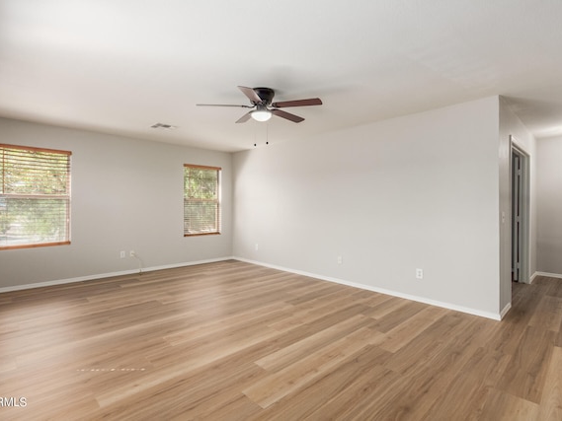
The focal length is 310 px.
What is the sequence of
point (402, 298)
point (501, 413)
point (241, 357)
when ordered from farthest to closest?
point (402, 298)
point (241, 357)
point (501, 413)

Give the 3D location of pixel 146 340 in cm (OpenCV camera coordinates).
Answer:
(-129, 125, 289)

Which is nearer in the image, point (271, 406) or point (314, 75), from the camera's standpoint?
point (271, 406)

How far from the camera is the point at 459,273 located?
12.6 ft

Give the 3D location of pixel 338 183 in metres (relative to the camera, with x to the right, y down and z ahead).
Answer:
(0.96, -0.45, 5.17)

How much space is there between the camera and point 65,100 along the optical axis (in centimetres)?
363

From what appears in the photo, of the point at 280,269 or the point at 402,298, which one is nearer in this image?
the point at 402,298

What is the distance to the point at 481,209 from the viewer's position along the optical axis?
3.66m

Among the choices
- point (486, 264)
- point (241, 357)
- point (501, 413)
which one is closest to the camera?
point (501, 413)

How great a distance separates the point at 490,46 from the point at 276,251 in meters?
4.72

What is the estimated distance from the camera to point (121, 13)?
1994 millimetres

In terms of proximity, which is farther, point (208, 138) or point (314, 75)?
point (208, 138)

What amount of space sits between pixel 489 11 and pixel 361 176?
116 inches

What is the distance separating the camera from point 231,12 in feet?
6.56

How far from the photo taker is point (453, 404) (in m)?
2.03

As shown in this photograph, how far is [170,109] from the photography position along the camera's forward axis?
4.03m

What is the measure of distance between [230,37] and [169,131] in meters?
3.29

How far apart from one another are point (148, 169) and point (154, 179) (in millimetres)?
235

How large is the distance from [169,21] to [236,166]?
5.15 meters

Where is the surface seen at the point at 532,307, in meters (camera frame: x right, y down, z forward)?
(3.21, 1.24, 3.98)

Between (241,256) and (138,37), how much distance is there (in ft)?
17.7

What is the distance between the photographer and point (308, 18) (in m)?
2.07

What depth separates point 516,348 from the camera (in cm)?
282
